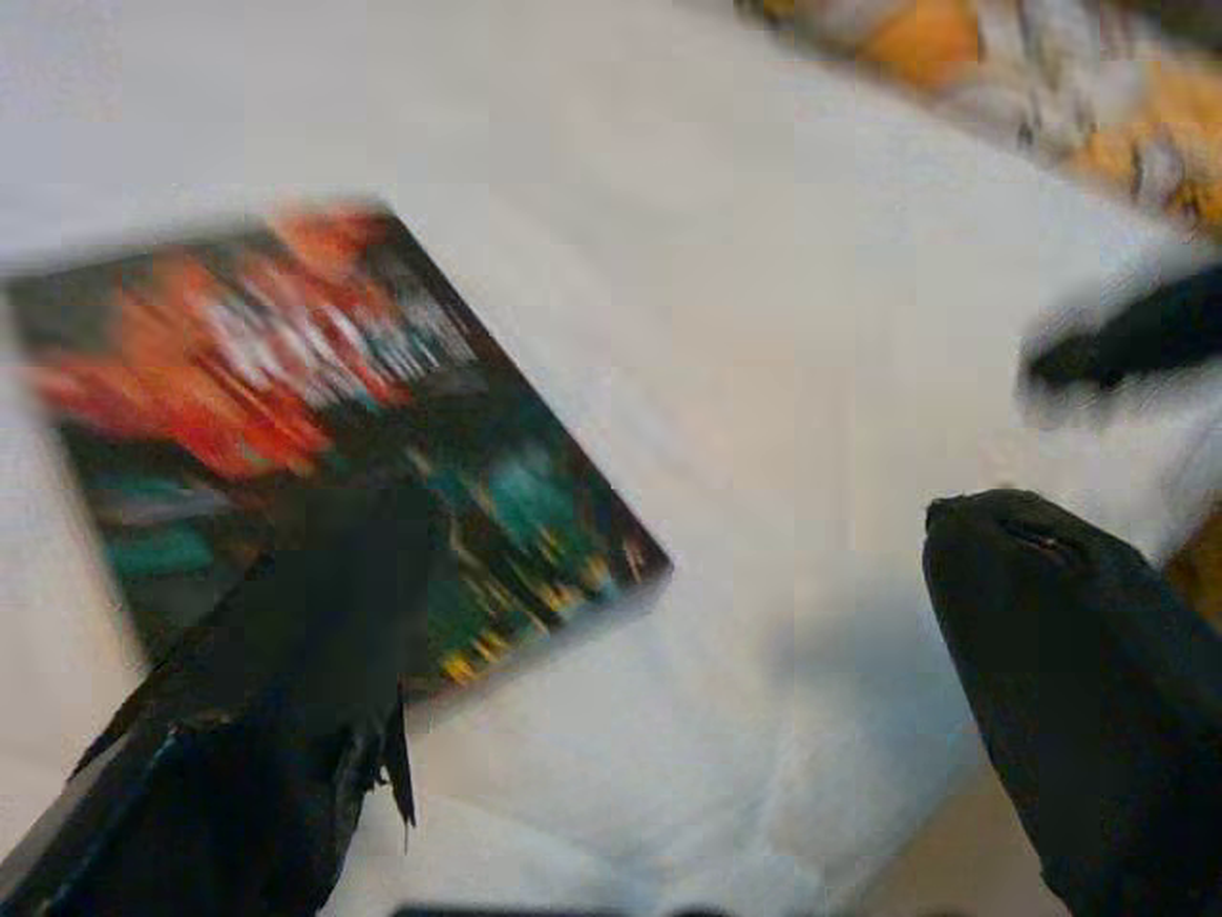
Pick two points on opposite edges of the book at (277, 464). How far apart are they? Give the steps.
Physical size ≈ 13.6 cm
Edges: (100, 541), (512, 363)
Apparent size = sqrt((512 - 100)^2 + (541 - 363)^2) = 449 px
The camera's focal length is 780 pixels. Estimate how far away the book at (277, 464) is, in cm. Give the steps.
Depth = focal length * physical size / apparent size = 780 * 13.6 / 449 = 23.6 cm
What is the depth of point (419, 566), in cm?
9.3
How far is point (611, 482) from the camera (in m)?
0.272
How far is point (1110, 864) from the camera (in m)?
0.067
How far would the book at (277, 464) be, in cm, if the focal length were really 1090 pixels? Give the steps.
Depth = focal length * physical size / apparent size = 1090 * 13.6 / 449 = 33.0 cm
